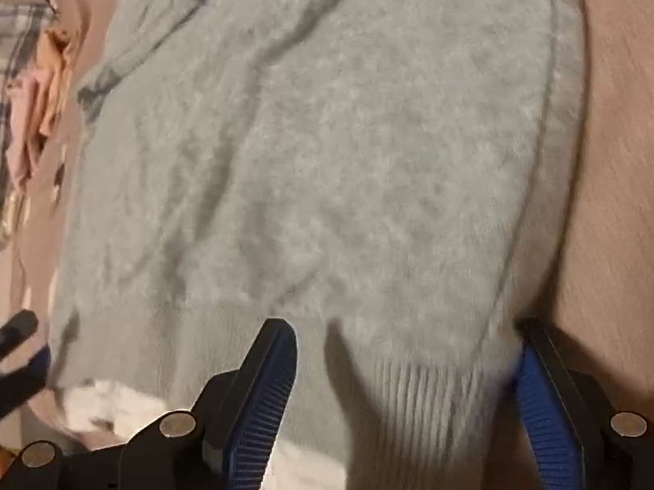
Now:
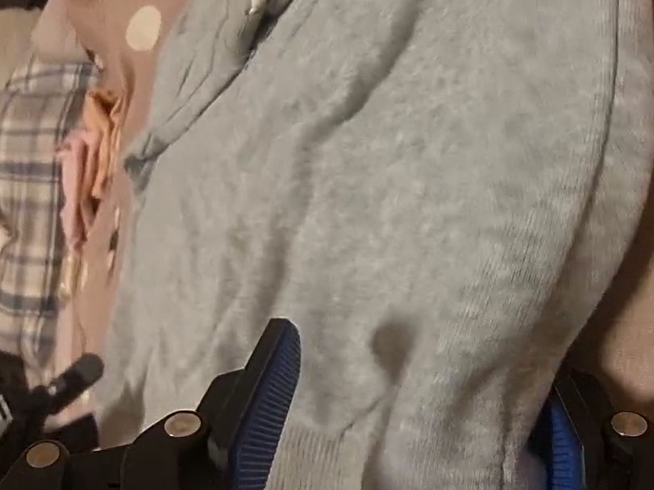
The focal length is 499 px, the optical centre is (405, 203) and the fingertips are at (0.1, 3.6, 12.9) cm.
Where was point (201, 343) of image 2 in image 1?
[146, 247]
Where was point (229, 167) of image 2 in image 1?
[184, 87]
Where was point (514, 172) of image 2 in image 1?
[448, 92]
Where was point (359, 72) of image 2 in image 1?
[310, 2]
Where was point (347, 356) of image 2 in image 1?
[284, 245]
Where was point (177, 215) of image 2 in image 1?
[130, 134]
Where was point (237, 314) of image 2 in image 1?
[183, 211]
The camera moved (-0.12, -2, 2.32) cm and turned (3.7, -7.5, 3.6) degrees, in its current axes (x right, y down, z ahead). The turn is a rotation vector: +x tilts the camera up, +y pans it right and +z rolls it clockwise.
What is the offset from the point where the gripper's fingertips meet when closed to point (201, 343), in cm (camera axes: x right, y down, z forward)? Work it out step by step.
Match in image 1: (146, 247)
Lens distortion: too large to triangulate
Depth ~ 20.9 cm
Right of the camera ~ -9.4 cm
Down from the camera ~ 6.5 cm
Offset = (right, down, depth) - fingertips = (-9.4, 6.5, 20.9) - (0.1, 3.6, 12.9) = (-9.5, 2.9, 8.0) cm
Would closing now pinch that exact spot? no
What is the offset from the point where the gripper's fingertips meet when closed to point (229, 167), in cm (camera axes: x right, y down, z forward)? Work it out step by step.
Match in image 1: (184, 87)
Lens distortion: too large to triangulate
Depth ~ 22.9 cm
Right of the camera ~ -8.5 cm
Down from the camera ~ -1.7 cm
Offset = (right, down, depth) - fingertips = (-8.5, -1.7, 22.9) - (0.1, 3.6, 12.9) = (-8.6, -5.3, 10.0) cm
Would closing now pinch that exact spot? no
